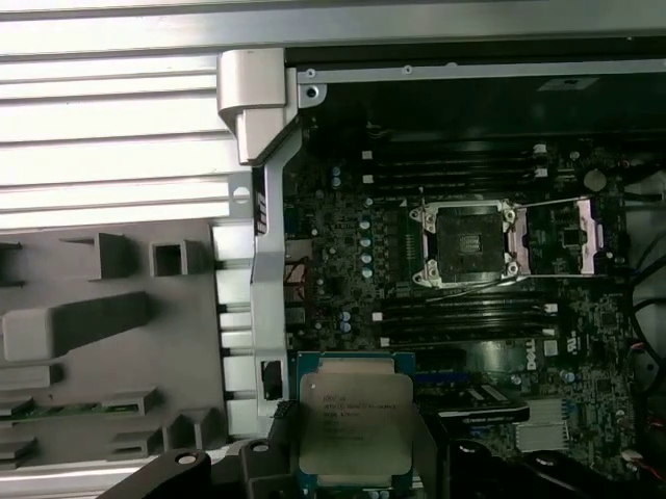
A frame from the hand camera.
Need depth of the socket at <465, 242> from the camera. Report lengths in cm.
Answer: 35.8cm.
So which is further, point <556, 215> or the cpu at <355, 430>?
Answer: Point <556, 215>.
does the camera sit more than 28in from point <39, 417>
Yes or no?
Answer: No.
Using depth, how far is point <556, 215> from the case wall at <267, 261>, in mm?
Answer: 278mm.
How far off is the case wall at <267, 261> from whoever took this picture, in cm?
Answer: 21.6cm.
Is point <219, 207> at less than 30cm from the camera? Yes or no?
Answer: No.
